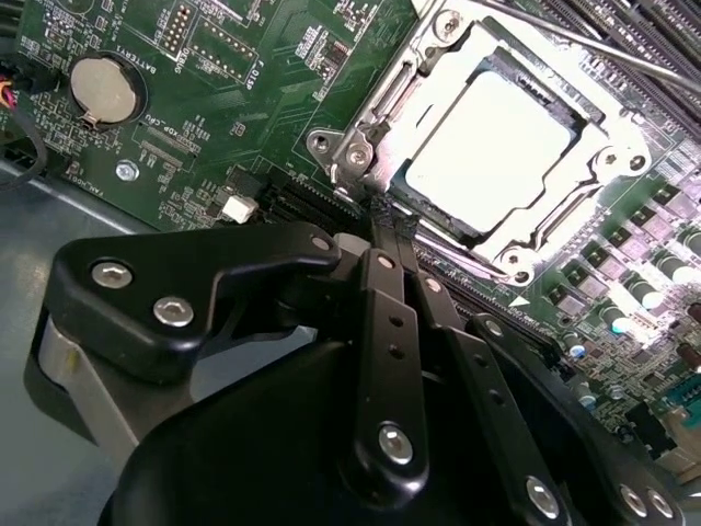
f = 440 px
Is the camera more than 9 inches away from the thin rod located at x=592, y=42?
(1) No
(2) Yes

1

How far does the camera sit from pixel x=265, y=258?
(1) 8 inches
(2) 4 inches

2

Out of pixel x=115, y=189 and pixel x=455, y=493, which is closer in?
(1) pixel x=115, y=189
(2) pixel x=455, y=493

2

